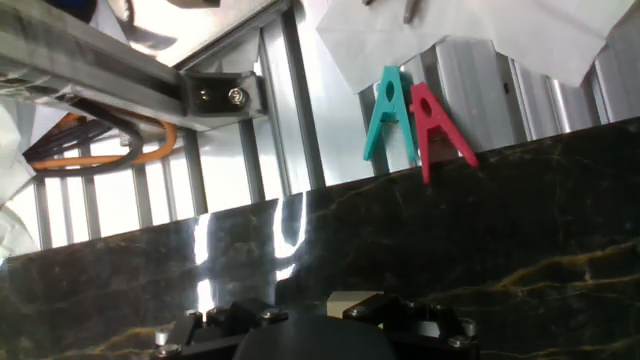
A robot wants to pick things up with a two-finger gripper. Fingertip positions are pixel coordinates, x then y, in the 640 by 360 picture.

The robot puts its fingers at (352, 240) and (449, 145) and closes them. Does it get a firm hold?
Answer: No

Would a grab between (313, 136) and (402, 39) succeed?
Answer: No

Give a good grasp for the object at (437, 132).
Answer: [[363, 106], [495, 157]]

